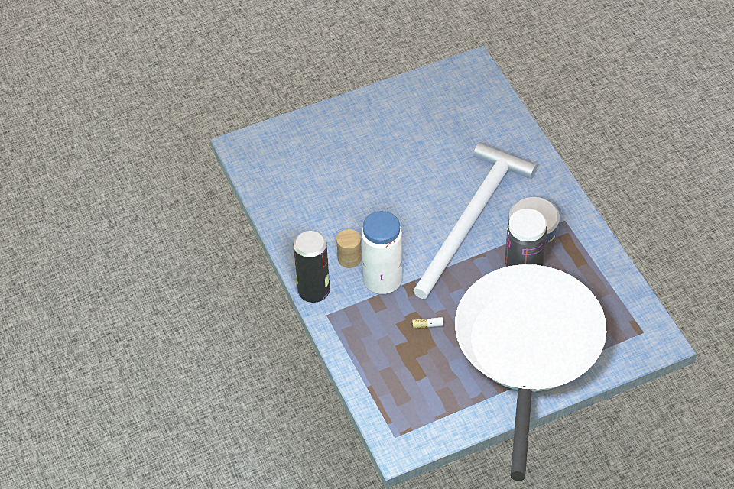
1. From where this photo was taken, how far away is the battery at pixel (427,322) (feet)?
8.4 ft
2. Tell me the distance between the camera and the spot at pixel (299,247). Use feet.
8.2 ft
3. Would you say the hammer at pixel (472,211) lies more than 3.7 ft from where the camera is? Answer yes or no.
yes
